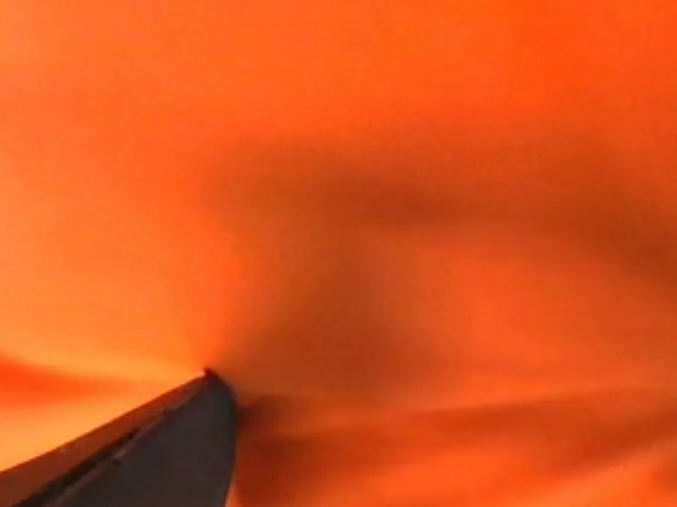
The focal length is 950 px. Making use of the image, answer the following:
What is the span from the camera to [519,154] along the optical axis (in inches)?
4.88

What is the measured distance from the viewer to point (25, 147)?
13.7 centimetres

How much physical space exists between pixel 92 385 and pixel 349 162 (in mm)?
57

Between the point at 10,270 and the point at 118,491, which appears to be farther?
the point at 10,270

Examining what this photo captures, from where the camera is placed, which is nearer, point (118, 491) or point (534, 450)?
point (118, 491)

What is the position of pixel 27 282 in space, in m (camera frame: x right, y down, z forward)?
(-0.044, 0.004, 0.147)

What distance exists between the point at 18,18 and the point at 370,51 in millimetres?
44

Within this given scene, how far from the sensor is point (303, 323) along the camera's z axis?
0.471ft

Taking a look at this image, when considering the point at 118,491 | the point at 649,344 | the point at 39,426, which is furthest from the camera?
the point at 39,426

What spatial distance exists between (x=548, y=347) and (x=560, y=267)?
0.014 metres

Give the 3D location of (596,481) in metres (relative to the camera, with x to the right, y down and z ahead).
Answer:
(0.042, 0.038, 0.150)

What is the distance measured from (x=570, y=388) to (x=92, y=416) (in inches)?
2.97

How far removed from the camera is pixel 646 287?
13.1 cm

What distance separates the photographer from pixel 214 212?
0.137 m

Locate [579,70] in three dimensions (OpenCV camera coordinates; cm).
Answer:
(3.1, -2.3, 11.7)

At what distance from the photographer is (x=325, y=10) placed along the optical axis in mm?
120

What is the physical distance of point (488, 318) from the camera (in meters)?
0.138

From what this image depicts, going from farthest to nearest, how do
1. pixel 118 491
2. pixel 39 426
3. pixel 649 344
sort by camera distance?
pixel 39 426
pixel 649 344
pixel 118 491

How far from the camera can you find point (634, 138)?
12.0 cm

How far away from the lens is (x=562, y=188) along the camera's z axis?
12.5 cm

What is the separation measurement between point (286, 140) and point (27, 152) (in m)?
0.035

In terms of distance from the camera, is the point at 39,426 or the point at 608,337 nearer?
the point at 608,337

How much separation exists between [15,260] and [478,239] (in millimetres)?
66
